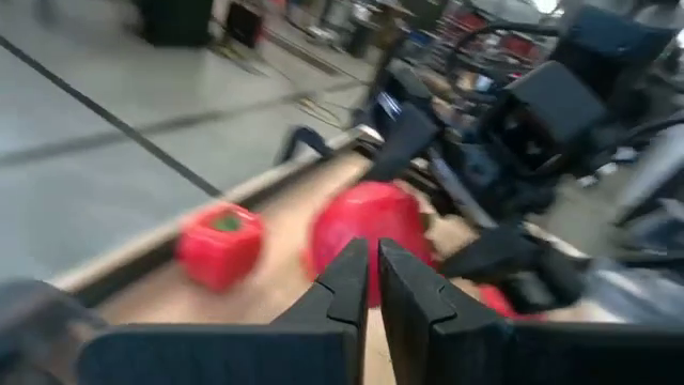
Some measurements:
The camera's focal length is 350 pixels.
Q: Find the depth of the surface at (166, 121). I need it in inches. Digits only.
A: 85.4
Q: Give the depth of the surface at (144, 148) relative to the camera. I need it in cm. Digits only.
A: 187.8
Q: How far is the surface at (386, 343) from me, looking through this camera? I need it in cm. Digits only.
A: 38.1
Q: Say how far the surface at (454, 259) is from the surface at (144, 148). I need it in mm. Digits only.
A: 2061
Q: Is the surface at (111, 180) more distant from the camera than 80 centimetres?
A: yes
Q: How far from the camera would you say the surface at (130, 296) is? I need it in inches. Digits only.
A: 12.2
